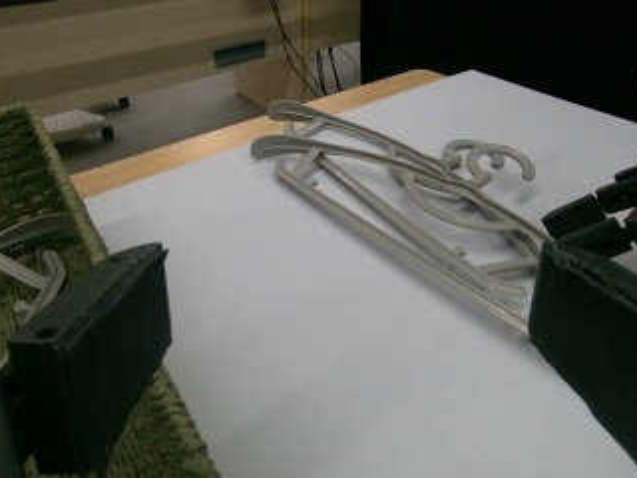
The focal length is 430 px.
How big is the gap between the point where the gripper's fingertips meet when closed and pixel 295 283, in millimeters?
222

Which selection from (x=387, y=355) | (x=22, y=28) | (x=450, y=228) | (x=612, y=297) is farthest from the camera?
(x=22, y=28)

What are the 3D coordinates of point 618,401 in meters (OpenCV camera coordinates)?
(0.050, 0.027, 0.073)

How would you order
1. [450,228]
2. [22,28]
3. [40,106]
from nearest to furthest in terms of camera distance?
[450,228] → [22,28] → [40,106]

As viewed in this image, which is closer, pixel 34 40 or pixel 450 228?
pixel 450 228

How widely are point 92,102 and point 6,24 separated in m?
0.284

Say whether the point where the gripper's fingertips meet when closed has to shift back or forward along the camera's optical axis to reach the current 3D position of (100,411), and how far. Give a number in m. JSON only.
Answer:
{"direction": "back", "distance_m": 0.044}

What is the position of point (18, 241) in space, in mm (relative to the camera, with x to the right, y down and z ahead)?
(-231, 2, 323)

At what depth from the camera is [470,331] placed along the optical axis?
0.978 feet

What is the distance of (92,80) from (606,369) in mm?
1519

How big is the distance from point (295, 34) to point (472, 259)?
150.0 cm

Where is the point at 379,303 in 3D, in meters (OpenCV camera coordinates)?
(0.044, 0.047, 0.318)

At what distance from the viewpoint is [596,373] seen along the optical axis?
7.7cm

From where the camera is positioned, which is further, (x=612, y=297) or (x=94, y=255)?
(x=94, y=255)

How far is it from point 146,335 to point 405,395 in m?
0.209

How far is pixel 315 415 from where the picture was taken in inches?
9.88

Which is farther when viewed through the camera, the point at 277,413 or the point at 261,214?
the point at 261,214

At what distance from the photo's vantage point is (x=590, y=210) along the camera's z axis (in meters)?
0.327

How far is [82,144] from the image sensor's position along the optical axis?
5.788ft

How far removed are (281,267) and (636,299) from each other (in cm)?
29.0

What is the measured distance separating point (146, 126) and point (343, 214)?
5.765 ft

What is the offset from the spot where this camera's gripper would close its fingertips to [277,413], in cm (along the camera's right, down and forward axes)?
(-3.0, 9.4, 13.8)

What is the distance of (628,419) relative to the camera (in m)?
0.072

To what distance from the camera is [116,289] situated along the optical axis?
0.077 m

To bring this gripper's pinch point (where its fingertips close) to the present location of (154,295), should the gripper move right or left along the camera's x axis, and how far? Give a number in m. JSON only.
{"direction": "left", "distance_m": 0.041}

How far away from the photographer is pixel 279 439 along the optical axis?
0.786ft

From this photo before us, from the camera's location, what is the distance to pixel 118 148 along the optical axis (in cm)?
174.3
